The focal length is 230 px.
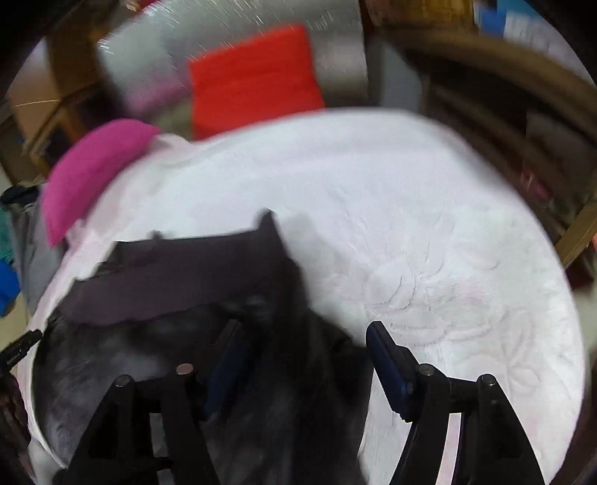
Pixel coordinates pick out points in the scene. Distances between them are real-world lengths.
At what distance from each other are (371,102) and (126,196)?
0.823 metres

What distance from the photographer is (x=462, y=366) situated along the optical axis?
0.462 ft

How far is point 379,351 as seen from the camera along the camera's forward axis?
0.093 metres

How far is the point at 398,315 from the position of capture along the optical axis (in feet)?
0.588

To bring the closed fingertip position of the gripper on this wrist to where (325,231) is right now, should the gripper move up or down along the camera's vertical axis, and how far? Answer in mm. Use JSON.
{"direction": "up", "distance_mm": 70}

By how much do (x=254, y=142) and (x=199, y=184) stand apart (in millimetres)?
149

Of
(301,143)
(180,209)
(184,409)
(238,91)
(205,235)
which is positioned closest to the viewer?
(184,409)

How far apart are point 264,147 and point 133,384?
16.85 inches

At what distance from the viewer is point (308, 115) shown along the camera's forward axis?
474mm

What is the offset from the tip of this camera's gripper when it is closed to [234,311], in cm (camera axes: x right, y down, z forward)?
(-5.4, 0.2, 4.5)

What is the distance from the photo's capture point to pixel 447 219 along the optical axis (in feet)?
0.752

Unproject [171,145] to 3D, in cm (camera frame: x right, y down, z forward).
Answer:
(-32.3, -28.9, 44.8)

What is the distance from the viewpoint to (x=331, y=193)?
280 mm

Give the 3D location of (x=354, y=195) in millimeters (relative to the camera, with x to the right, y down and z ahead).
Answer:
(65, -83, 272)

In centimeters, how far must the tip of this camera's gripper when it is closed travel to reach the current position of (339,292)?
8.0

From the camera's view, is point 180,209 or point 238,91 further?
point 238,91

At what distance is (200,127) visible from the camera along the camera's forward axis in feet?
1.747

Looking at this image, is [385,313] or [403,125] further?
[403,125]

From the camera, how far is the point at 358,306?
0.190 meters

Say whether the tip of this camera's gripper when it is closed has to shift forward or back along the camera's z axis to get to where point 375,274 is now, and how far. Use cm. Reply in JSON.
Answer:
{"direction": "forward", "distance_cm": 7.6}

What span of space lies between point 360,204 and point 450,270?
0.421ft

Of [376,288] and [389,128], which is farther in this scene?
[389,128]

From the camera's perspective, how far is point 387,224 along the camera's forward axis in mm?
238

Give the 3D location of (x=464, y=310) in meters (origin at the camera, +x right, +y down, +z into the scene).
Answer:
(0.148, 0.044, 0.167)

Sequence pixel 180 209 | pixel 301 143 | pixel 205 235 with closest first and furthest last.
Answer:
pixel 205 235 → pixel 180 209 → pixel 301 143

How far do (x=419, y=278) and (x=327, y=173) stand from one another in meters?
0.196

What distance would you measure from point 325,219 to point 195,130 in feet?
1.824
